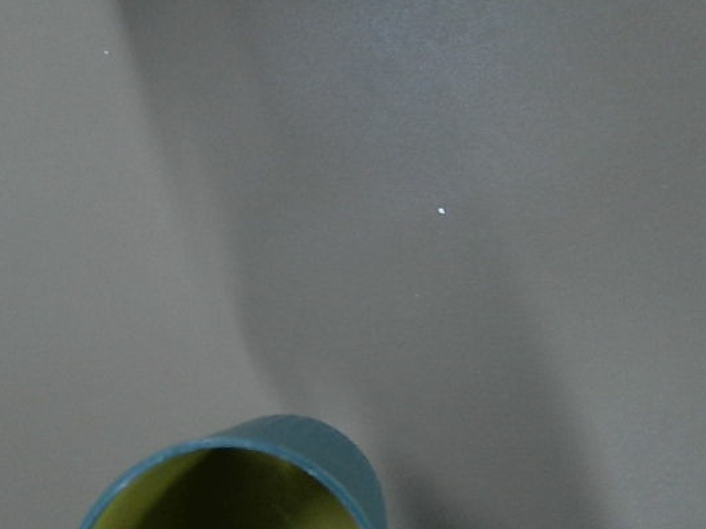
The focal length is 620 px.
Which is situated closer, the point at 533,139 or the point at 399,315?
the point at 533,139

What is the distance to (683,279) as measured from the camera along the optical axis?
28.3 centimetres

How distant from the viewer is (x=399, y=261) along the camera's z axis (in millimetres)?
319

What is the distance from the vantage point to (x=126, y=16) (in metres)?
0.363

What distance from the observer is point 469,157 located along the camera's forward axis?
0.308 meters

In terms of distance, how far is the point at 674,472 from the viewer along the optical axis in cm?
28.5

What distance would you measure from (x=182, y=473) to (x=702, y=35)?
284mm

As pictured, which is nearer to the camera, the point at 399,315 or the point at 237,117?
the point at 399,315

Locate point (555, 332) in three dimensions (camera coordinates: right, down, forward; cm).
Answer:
(9.6, 3.3, 29.9)

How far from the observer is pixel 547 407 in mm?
301

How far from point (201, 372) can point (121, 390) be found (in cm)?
5.7

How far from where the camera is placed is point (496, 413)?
30.8cm

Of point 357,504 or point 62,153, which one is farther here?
point 62,153

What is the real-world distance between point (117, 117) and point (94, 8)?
0.069 m

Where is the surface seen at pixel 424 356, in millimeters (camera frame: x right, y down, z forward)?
(36, 47, 317)

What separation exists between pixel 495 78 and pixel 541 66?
2.2 cm

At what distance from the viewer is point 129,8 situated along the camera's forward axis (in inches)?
14.28

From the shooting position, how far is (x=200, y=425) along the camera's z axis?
35.6 centimetres

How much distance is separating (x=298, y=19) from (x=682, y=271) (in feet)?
0.748

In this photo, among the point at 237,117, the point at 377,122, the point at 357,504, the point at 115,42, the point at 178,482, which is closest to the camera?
the point at 357,504

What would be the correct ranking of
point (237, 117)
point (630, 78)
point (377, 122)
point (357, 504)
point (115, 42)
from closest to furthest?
point (357, 504)
point (630, 78)
point (377, 122)
point (237, 117)
point (115, 42)

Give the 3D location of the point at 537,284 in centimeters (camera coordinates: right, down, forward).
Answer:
(8.9, 1.0, 30.0)

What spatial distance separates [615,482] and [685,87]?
183 mm
